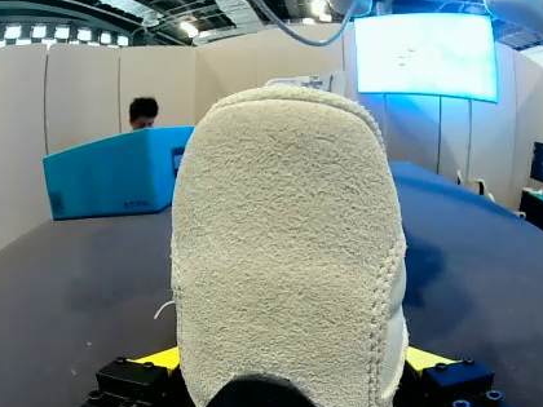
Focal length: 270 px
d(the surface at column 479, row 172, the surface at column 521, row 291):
88.5 inches
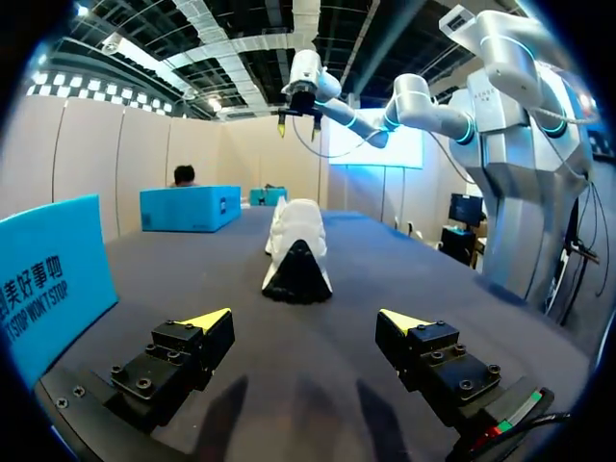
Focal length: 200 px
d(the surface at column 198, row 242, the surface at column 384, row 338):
19.5 inches
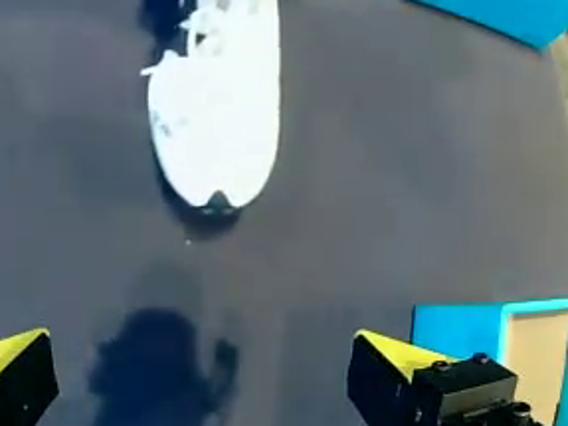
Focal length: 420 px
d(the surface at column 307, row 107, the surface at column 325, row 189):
3.6 inches
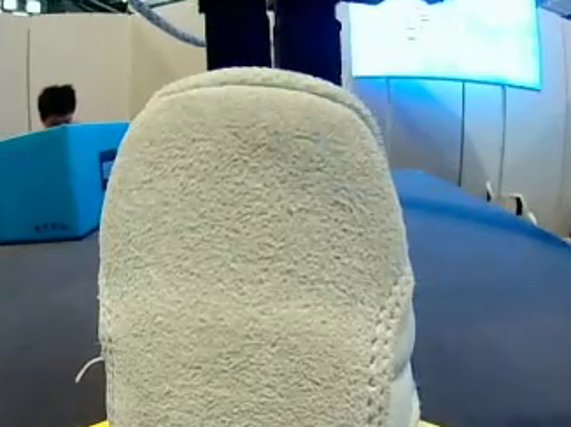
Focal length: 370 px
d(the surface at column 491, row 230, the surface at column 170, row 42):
100.5 inches
